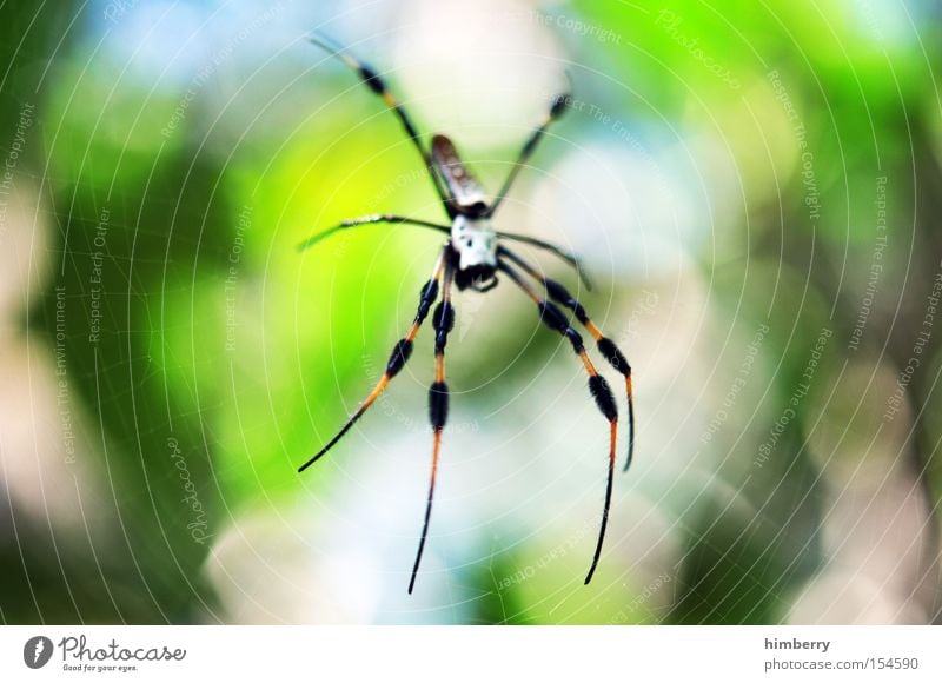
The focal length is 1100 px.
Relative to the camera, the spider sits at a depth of 0.182 m.
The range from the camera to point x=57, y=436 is 0.178 m.
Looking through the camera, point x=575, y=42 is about 0.184 m away.
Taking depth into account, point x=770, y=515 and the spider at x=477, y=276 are 0.068 m apart.
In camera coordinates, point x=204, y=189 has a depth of 0.176 m.
